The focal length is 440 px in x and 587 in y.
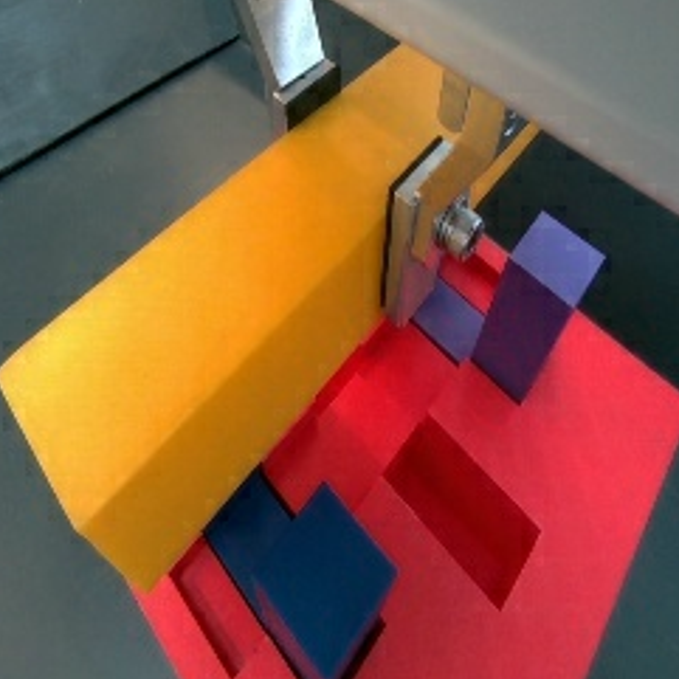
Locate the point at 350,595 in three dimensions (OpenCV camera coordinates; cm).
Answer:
(0.3, 5.4, 12.3)

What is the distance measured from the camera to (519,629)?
170 mm

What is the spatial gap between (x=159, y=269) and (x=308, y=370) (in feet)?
0.135

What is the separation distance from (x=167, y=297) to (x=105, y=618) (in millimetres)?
178

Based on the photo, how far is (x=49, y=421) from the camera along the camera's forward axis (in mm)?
83

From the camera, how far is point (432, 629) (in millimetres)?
169

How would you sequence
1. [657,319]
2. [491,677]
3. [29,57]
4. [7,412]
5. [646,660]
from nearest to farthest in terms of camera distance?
[491,677], [646,660], [7,412], [657,319], [29,57]

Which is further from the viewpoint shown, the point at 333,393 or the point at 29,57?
the point at 29,57

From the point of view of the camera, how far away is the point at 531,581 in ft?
0.587

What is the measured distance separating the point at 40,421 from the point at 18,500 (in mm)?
202

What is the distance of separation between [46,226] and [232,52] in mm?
225

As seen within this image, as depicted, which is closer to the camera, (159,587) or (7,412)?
(159,587)

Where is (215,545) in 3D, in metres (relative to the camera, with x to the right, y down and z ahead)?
(-0.054, 0.067, 0.189)

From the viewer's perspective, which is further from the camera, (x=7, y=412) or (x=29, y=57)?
(x=29, y=57)

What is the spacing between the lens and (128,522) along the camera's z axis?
8.5 cm

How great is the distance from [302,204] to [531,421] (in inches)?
6.02

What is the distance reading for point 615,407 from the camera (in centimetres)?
21.7

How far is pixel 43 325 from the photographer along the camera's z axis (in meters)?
0.288

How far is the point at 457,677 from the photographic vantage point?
16.2 cm

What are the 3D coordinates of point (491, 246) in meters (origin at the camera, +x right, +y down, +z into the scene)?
(0.091, -0.042, 0.264)

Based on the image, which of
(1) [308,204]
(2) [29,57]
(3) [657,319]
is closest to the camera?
(1) [308,204]

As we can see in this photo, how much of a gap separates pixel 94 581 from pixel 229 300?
187mm

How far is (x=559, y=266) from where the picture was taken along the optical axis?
183 mm
